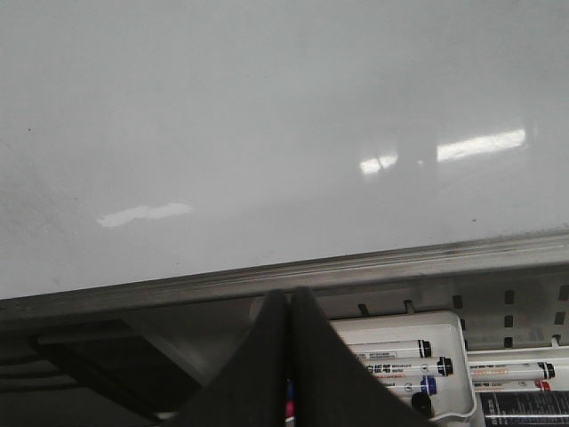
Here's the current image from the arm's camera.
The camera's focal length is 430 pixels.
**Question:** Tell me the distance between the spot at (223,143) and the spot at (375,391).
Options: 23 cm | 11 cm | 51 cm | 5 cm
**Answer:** 23 cm

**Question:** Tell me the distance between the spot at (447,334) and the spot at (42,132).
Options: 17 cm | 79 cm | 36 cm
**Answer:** 36 cm

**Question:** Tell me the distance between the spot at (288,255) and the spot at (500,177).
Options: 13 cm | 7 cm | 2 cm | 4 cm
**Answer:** 13 cm

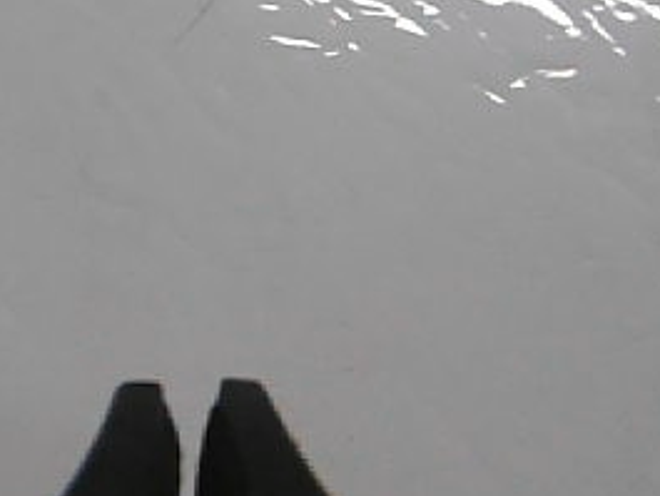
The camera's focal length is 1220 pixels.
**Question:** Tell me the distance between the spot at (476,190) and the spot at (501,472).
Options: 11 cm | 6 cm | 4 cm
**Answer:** 6 cm

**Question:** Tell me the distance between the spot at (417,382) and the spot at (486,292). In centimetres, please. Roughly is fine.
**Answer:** 3 cm.

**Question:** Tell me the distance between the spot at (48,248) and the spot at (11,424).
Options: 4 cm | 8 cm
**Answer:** 4 cm

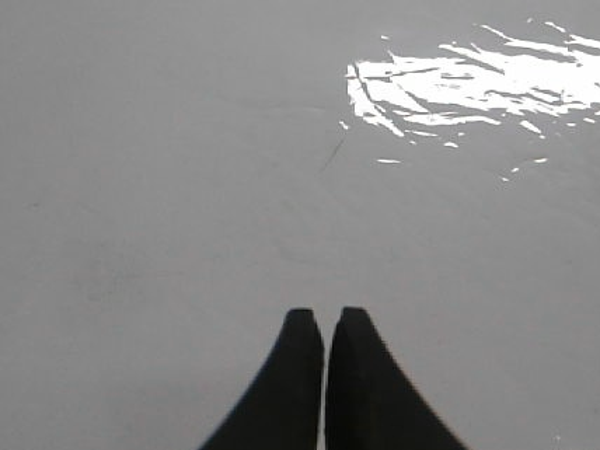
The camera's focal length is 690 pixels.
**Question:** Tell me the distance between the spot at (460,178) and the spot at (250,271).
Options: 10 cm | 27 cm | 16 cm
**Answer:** 10 cm

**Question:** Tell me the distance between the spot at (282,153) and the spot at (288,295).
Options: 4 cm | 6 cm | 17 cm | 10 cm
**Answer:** 6 cm

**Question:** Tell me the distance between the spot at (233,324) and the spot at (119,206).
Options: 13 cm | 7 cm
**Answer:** 7 cm

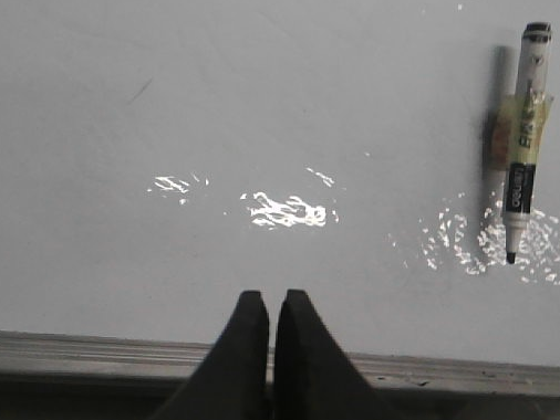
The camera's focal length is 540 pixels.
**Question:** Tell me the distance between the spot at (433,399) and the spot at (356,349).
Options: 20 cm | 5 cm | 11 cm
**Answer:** 5 cm

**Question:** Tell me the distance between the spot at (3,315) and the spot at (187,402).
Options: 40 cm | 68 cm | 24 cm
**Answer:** 24 cm

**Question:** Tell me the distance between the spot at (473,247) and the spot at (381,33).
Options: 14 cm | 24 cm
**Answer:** 14 cm

